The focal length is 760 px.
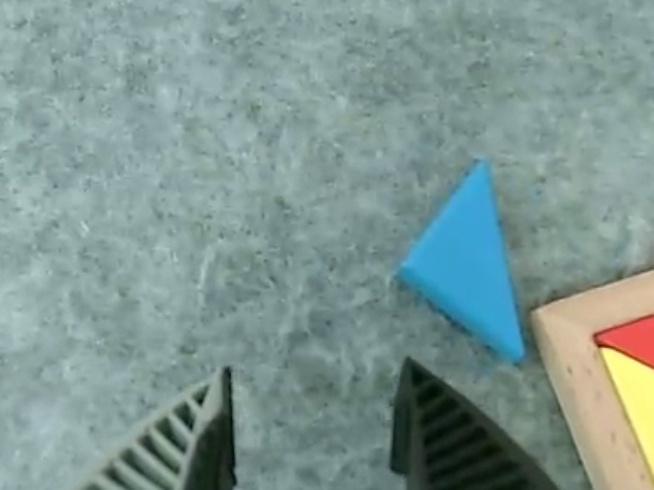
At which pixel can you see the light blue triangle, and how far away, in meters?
(464, 256), 0.165 meters

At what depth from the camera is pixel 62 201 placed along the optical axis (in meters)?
0.163

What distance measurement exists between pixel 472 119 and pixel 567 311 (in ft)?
0.170

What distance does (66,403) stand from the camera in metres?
0.149

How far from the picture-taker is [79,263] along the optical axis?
15.9 centimetres

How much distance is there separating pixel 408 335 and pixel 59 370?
0.242ft

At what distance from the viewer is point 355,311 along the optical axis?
0.165 metres

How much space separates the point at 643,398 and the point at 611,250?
3.6 cm

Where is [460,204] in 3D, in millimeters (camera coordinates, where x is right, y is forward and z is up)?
(29, 169, 9)

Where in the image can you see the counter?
(32, 132)

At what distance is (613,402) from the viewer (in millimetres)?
160

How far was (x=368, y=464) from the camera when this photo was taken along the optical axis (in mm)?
156

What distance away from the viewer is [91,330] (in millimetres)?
155

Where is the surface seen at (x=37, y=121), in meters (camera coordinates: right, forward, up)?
(-0.064, 0.170, 0.027)

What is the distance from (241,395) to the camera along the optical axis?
156 mm

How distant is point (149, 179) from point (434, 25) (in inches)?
3.18
